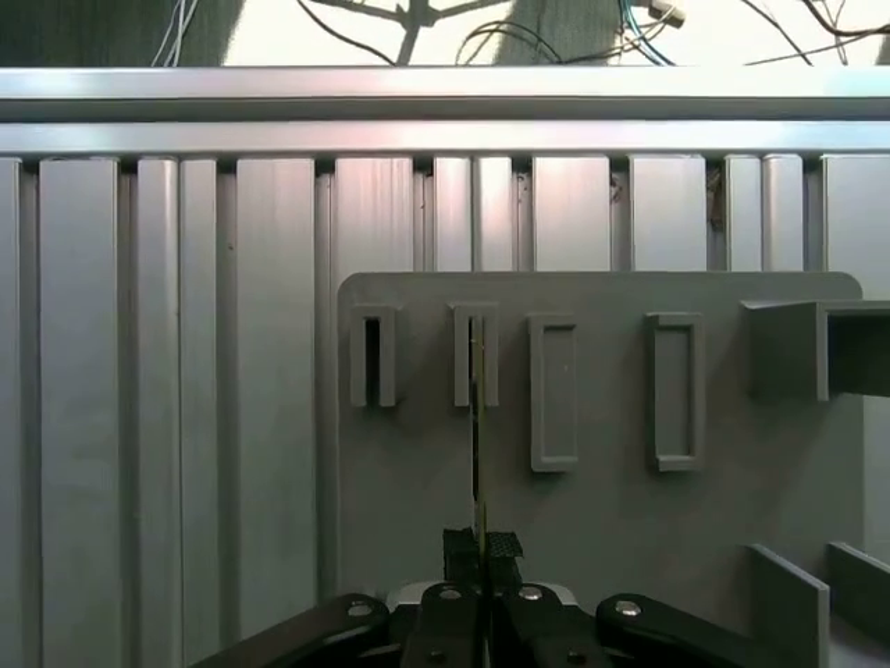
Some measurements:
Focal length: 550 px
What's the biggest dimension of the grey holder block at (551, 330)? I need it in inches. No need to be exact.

2 inches

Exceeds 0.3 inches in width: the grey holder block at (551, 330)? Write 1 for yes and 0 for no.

1

